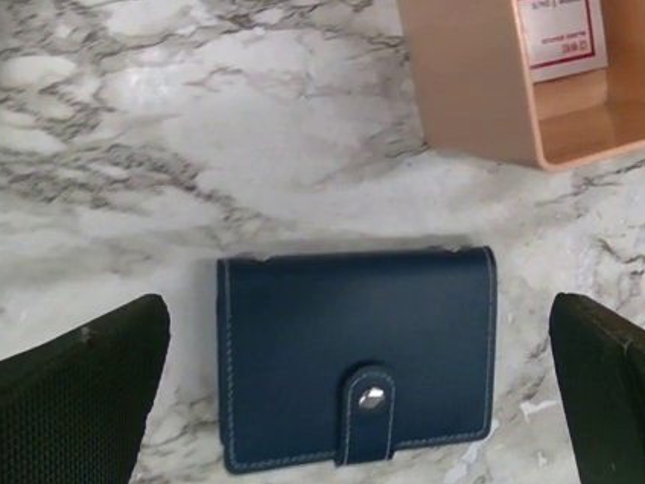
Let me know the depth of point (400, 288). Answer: roughly 241 mm
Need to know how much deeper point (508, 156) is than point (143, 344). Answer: roughly 45 mm
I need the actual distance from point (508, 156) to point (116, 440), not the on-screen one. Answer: roughly 123 mm
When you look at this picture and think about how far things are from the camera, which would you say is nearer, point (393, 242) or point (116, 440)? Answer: point (116, 440)
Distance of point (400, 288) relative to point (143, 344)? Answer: roughly 122 mm
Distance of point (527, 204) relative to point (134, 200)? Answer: roughly 152 mm
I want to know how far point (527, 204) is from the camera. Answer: roughly 264 mm
